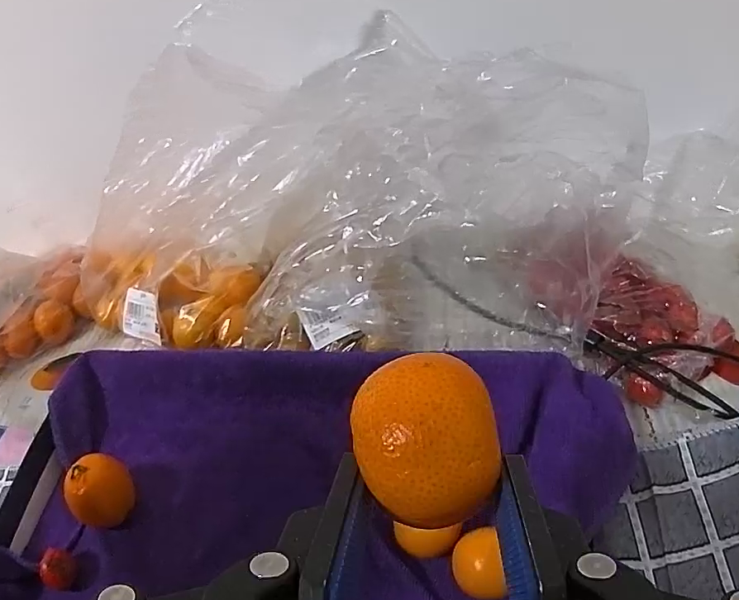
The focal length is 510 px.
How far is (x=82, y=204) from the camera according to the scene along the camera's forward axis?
43.5cm

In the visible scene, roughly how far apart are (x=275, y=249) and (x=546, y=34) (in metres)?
0.25

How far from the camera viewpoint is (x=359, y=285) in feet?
0.99

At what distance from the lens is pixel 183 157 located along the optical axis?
33.2 centimetres

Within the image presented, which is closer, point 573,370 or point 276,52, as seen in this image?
point 573,370

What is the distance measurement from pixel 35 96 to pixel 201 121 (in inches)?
8.61

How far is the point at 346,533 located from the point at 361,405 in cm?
3.1

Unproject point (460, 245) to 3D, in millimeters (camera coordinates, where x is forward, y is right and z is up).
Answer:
(258, 46, 28)

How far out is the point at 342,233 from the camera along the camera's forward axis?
29.7cm

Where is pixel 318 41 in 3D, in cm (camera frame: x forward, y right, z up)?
(33.7, -4.1, 18.8)

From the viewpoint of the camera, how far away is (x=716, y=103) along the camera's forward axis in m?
0.31

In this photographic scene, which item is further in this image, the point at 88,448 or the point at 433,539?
the point at 88,448

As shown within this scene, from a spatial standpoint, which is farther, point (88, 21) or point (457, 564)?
point (88, 21)

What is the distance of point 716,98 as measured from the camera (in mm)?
312

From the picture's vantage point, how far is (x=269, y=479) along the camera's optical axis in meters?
0.27

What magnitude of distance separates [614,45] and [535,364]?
24.4 cm

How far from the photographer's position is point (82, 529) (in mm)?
249

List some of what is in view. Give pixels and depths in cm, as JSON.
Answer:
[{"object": "mandarin", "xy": [98, 488], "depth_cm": 23.5}, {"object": "small red fruit", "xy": [58, 569], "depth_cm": 21.1}]
